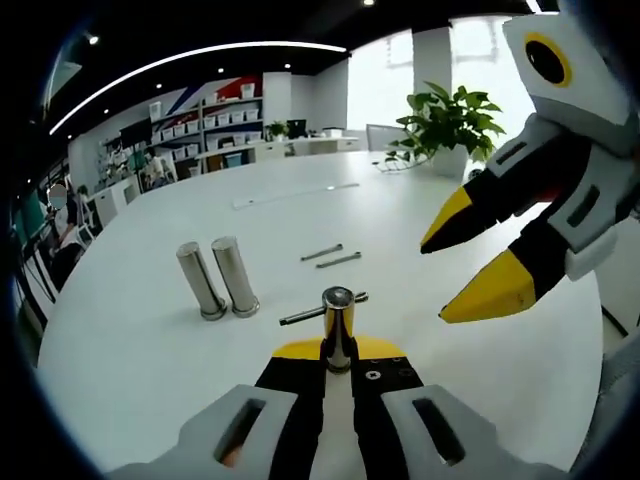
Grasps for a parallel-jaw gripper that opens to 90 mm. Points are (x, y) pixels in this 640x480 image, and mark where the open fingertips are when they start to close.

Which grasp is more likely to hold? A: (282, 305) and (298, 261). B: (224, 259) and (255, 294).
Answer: B

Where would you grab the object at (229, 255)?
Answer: [[221, 297], [246, 258]]

